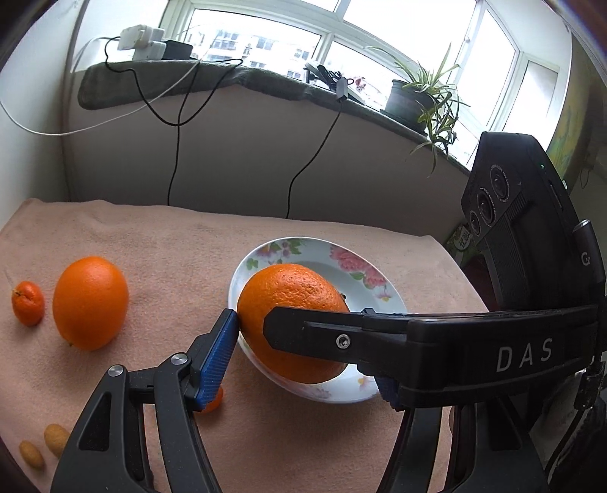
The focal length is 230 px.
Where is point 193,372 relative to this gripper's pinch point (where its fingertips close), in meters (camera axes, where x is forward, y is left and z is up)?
(-0.062, 0.037, -0.008)

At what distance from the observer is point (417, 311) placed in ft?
0.93

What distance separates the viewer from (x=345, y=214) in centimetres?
54.8

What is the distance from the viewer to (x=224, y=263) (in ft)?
0.79

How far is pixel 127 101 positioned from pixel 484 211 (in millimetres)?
479

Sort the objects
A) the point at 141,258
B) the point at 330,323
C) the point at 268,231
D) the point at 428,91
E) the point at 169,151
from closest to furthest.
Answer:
1. the point at 330,323
2. the point at 141,258
3. the point at 268,231
4. the point at 169,151
5. the point at 428,91

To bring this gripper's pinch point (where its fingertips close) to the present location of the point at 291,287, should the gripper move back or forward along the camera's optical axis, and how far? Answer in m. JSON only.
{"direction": "back", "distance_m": 0.019}

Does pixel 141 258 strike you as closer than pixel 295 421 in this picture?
No

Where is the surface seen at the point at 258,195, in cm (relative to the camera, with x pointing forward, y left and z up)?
(44.7, 8.0, 11.3)

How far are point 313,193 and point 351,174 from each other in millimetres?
94

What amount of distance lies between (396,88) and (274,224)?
1.656ft

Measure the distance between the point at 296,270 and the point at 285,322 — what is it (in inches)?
1.40

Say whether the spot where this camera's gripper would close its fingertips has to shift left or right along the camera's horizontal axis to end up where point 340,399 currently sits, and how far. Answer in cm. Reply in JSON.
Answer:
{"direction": "right", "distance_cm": 3.0}

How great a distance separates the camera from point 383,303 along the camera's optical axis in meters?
0.24

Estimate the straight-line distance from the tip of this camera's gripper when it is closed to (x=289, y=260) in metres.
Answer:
0.12

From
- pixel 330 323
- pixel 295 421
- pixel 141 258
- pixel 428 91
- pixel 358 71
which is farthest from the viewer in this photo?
pixel 358 71

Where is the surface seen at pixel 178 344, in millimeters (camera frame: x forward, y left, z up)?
(160, 98, -75)

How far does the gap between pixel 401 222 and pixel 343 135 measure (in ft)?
1.12

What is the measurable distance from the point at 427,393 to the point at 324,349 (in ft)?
0.14

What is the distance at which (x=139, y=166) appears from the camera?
0.33m

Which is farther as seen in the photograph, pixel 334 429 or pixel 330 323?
pixel 334 429

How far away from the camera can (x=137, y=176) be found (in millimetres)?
342

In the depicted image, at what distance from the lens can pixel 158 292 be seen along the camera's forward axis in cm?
18.6

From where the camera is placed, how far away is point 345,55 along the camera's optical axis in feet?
2.87

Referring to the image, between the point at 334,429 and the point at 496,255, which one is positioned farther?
the point at 334,429

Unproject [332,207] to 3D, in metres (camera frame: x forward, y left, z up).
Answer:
(0.522, -0.077, 0.102)

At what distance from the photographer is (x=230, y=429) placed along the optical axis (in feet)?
0.41
